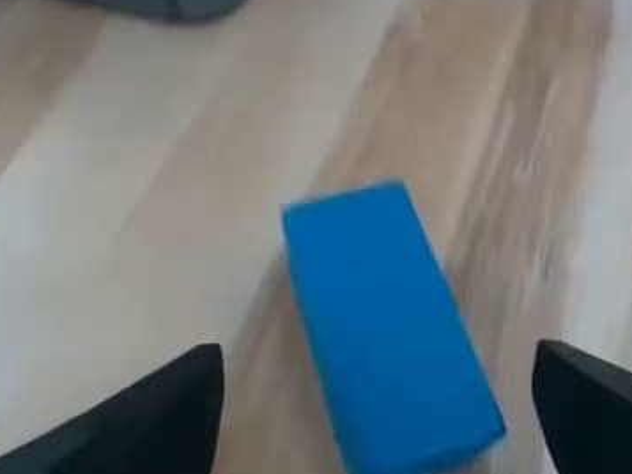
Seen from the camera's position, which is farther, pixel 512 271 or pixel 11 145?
pixel 11 145

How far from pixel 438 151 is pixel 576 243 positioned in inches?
1.98

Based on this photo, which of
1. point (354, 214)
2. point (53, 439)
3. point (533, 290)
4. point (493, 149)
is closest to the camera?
point (53, 439)

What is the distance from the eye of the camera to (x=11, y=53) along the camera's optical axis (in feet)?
0.694

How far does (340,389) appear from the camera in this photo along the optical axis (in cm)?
11.5

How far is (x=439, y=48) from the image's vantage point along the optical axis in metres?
0.209

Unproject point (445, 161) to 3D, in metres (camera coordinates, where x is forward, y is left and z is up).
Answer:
(0.183, -0.041, 0.023)

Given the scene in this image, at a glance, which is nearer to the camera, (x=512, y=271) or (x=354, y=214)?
(x=354, y=214)

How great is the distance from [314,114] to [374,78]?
2.6cm

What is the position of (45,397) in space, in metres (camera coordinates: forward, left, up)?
(0.146, 0.069, -0.041)

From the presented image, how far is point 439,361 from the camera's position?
117 millimetres

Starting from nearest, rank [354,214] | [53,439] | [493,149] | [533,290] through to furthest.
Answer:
1. [53,439]
2. [354,214]
3. [533,290]
4. [493,149]

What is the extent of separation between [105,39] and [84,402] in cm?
13.4

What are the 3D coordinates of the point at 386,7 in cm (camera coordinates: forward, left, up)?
(22.1, -2.7, 8.6)

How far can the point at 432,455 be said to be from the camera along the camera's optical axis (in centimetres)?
10.9

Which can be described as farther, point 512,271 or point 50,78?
point 50,78

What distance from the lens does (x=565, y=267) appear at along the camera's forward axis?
6.39 inches

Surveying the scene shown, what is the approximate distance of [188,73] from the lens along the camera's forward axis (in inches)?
8.04

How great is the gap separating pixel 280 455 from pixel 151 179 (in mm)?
93

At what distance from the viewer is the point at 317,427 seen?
0.461 ft

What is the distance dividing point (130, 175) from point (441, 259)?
0.099m

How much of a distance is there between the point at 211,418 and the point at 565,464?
0.195ft

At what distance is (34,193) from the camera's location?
0.179 m
